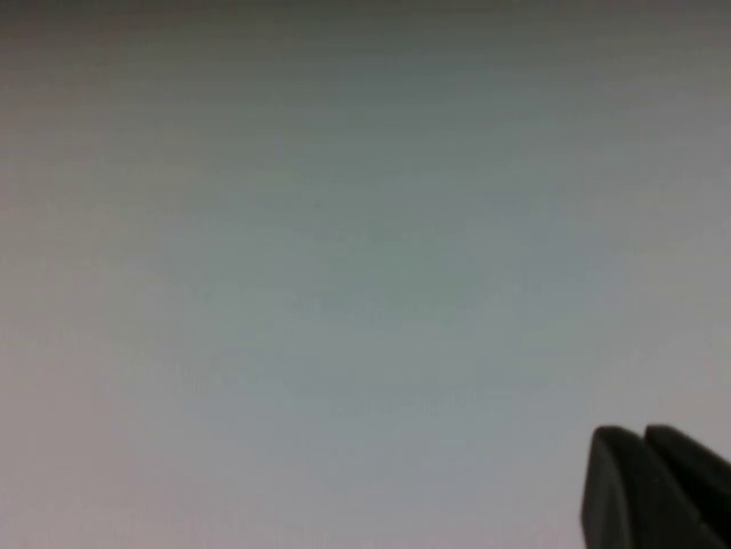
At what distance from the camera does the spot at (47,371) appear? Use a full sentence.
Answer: The camera sees the spot at (47,371) at a depth of 41.7 centimeters.
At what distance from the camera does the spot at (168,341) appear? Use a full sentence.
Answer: The camera sees the spot at (168,341) at a depth of 41.6 centimeters.
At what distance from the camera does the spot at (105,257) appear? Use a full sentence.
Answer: The camera sees the spot at (105,257) at a depth of 42.9 centimeters.
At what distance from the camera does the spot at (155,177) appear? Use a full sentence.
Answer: The camera sees the spot at (155,177) at a depth of 43.9 centimeters.
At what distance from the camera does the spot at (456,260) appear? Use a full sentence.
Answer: The camera sees the spot at (456,260) at a depth of 41.6 centimeters.
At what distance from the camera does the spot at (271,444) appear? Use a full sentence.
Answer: The camera sees the spot at (271,444) at a depth of 40.2 centimeters.
